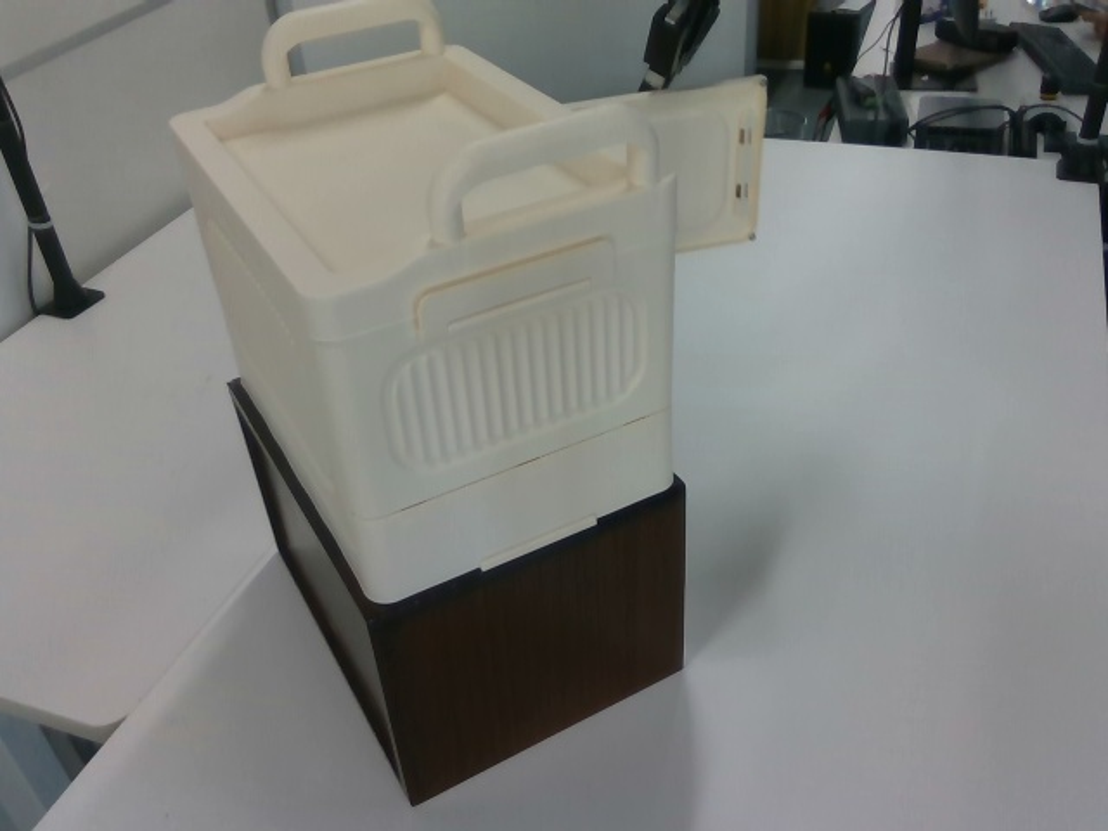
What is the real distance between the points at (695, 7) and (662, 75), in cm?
7.1
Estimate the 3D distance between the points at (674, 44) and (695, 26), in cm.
3.8
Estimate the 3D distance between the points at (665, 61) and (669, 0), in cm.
4.8
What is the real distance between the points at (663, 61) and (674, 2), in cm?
5.0
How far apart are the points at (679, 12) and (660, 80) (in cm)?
7.4
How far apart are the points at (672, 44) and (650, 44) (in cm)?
2.4
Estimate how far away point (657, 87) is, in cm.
92.8
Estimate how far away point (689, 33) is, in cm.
89.8
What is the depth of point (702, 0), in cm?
86.8
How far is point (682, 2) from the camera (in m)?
0.863
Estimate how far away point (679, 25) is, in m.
0.854
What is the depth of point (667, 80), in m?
0.929
